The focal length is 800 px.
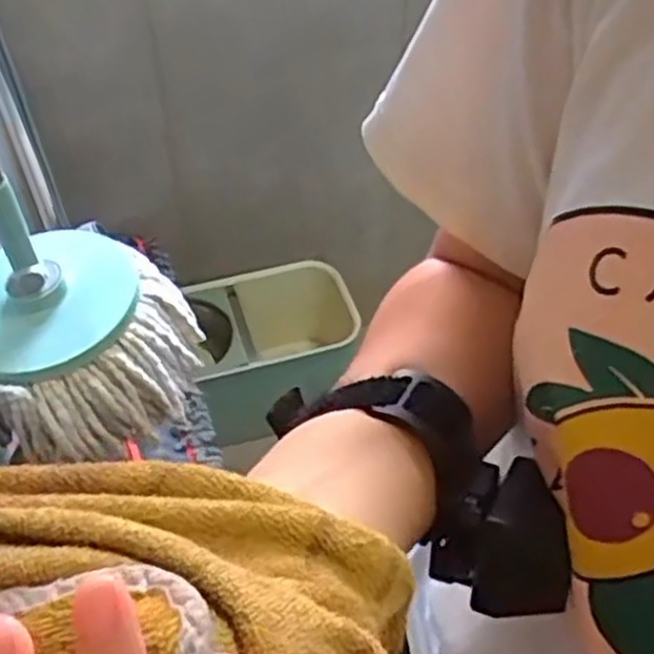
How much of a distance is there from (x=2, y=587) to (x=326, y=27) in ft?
4.414

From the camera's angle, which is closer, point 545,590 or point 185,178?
point 545,590

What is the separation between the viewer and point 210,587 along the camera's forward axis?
0.167 m

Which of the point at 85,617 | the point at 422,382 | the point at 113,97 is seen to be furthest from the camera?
the point at 113,97

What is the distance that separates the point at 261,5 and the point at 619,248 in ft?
4.005

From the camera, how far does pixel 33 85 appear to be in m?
1.239

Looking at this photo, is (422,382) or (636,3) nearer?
(636,3)

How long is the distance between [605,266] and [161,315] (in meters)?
0.528

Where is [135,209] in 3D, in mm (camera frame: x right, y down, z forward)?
(-366, -223, 1490)

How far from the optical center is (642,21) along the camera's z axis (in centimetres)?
22.4

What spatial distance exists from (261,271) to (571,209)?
1.467 meters

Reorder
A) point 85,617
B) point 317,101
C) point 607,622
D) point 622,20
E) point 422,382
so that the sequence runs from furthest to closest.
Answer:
point 317,101, point 422,382, point 607,622, point 622,20, point 85,617

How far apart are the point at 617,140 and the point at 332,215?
1413 mm

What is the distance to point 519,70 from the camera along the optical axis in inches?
11.17

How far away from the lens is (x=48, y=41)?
1.193 metres

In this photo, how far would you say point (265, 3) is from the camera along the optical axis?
1.318 meters

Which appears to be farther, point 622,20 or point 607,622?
point 607,622

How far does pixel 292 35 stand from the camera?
4.513ft

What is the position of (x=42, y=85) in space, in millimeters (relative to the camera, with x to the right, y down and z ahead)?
(-462, -392, 1249)

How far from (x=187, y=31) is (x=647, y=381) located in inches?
48.76

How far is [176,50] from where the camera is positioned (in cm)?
133.0

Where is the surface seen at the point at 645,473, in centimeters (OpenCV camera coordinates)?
(8.9, 4.1, 23.5)

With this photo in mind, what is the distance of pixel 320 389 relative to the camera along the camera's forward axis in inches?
62.72
